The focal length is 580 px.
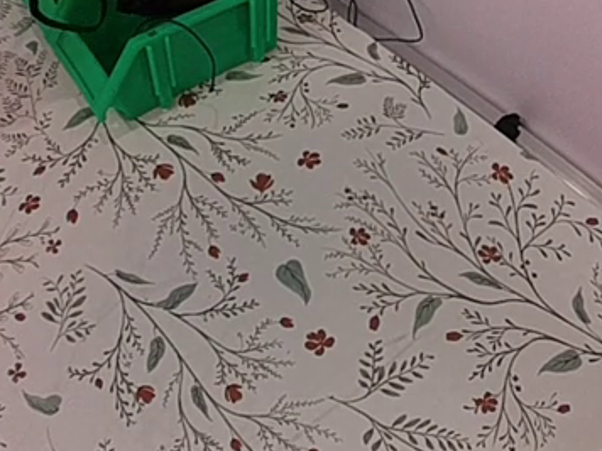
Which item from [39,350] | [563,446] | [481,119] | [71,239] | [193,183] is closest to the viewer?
[563,446]

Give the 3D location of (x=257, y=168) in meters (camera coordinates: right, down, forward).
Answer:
(-0.032, -0.042, 0.419)

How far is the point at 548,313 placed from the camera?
13.93 inches

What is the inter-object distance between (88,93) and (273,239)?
185mm

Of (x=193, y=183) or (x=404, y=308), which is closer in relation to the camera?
(x=404, y=308)

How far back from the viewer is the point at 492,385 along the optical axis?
328 millimetres

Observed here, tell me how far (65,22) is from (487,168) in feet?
1.203

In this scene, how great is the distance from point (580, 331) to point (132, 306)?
0.962ft

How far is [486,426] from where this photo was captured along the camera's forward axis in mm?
314

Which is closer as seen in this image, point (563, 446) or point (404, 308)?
point (563, 446)

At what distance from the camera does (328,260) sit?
1.237 feet

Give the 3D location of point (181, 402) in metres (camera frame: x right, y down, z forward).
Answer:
(-0.072, 0.103, 0.324)

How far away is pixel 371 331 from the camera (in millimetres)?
349

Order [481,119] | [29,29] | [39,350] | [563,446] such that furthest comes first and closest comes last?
[29,29], [481,119], [39,350], [563,446]

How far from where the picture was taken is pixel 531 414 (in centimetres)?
31.7

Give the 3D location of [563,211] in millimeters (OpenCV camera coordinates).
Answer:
(196, -10, 400)

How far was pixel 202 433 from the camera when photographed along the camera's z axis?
314 mm

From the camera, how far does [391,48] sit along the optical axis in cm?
52.0

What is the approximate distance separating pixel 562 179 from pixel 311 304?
238 mm

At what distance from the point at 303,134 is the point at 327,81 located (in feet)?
0.206

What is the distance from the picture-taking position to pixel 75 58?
42.6 cm

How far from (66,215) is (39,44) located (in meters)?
0.213
